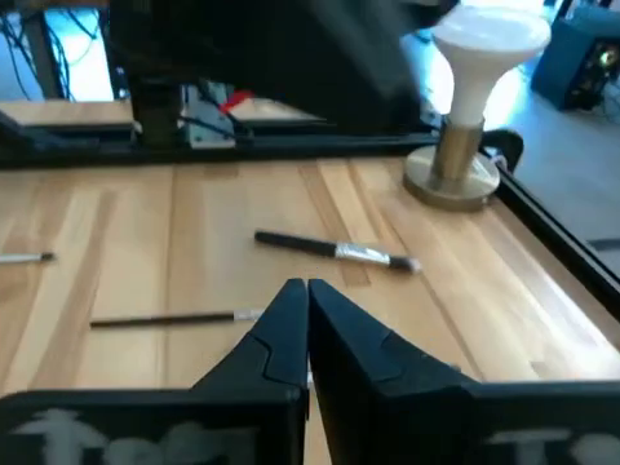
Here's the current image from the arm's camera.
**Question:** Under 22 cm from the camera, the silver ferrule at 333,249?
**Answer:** no

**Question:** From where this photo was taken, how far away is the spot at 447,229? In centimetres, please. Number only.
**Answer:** 42.3

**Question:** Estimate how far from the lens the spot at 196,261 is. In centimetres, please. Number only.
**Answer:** 35.0

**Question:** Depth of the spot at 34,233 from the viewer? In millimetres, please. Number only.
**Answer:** 352

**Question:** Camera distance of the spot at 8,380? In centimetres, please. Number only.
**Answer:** 25.0

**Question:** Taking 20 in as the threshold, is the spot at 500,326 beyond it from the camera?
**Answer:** no

